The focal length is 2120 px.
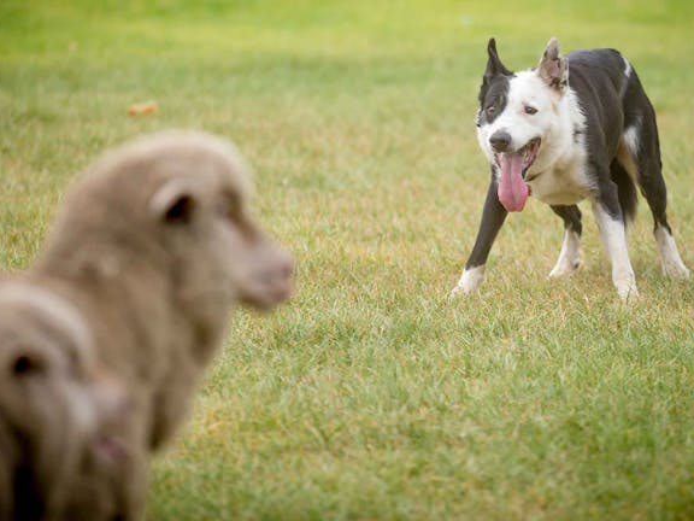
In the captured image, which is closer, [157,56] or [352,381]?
[352,381]

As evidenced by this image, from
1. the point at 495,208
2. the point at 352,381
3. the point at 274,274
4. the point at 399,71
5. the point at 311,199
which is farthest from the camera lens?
the point at 399,71

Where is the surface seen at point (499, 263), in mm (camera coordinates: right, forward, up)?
(1031, 14353, -20)

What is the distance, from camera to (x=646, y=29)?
161ft

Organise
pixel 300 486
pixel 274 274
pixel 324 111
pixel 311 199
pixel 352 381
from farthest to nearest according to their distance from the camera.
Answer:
pixel 324 111
pixel 311 199
pixel 352 381
pixel 300 486
pixel 274 274

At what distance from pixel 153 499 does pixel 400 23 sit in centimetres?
4263

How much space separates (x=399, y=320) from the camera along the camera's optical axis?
11172 millimetres

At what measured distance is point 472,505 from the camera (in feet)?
23.8

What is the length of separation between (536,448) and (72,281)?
3.13 m

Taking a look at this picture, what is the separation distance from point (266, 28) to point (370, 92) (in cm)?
1761

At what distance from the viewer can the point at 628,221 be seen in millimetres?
14456

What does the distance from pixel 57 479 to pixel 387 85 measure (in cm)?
2678

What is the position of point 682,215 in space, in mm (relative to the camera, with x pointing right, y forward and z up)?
(2729, 17270, 368)

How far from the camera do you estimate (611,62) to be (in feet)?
46.1

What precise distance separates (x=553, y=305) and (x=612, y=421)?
11.2ft

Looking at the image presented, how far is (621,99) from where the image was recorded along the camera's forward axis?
13956 millimetres

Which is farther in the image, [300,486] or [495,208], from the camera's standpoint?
[495,208]

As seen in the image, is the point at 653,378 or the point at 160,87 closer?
the point at 653,378

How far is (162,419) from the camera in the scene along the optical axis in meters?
5.75

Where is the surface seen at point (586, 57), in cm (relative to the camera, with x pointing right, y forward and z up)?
(156, 1382, 132)

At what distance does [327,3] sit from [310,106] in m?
29.4

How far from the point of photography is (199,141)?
5773mm

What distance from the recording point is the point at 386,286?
1269cm
